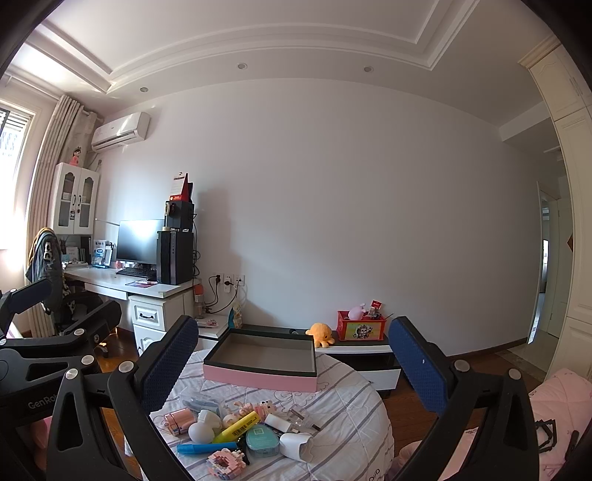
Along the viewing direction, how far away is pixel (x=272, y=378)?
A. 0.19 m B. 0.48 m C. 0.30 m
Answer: B
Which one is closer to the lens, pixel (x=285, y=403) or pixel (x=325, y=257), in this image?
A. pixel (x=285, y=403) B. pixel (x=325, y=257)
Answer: A
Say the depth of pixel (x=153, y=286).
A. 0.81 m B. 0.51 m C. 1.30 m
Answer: C
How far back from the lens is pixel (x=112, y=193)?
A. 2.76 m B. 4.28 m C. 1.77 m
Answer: C
